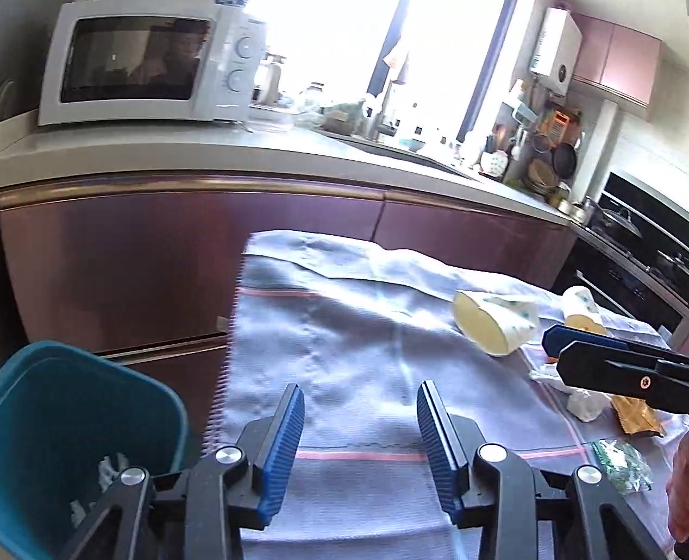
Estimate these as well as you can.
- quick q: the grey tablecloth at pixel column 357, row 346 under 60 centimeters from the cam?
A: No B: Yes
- B
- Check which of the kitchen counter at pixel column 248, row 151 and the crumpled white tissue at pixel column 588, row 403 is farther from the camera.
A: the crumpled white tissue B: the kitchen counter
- B
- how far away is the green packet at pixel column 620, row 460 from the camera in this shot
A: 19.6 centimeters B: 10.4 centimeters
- A
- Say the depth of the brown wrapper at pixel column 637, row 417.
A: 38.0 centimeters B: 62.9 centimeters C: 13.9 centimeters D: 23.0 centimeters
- D
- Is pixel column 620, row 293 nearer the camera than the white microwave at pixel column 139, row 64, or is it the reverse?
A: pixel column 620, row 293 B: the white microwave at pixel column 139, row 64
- B
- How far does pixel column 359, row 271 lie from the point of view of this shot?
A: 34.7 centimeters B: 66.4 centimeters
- A
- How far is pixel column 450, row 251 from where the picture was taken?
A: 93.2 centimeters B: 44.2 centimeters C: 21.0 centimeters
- A
